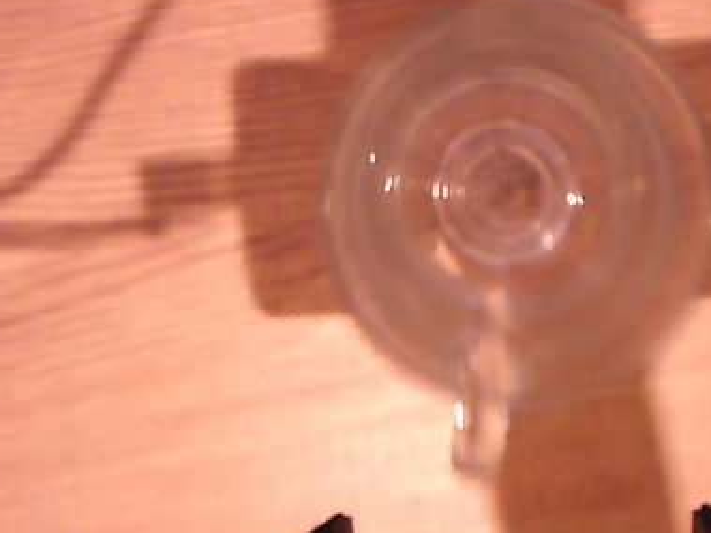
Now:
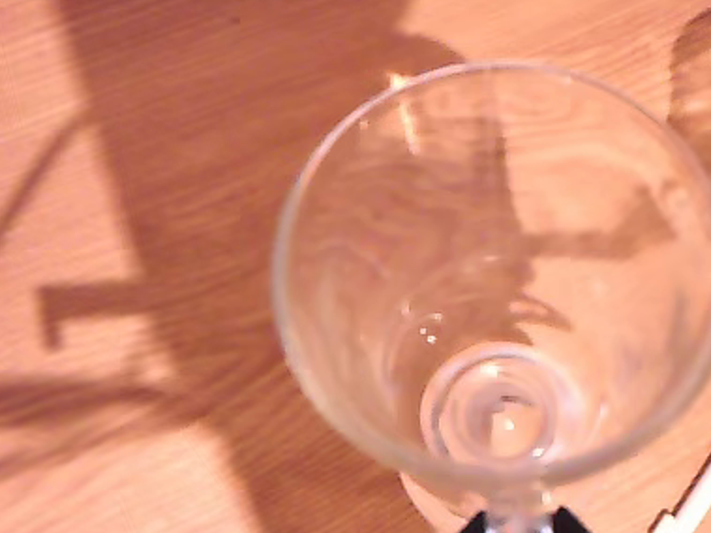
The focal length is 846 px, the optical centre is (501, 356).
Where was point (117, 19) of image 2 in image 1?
out of view
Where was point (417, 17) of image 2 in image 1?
out of view
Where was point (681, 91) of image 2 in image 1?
out of view
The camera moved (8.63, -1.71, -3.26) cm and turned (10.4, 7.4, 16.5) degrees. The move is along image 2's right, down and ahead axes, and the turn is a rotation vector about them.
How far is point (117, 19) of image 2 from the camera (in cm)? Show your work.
Match in image 1: out of view, so can't triangulate
Depth by eye ≈ 27.5 cm
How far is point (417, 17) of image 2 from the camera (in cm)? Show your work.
Match in image 1: out of view, so can't triangulate
Depth by eye ≈ 29.1 cm
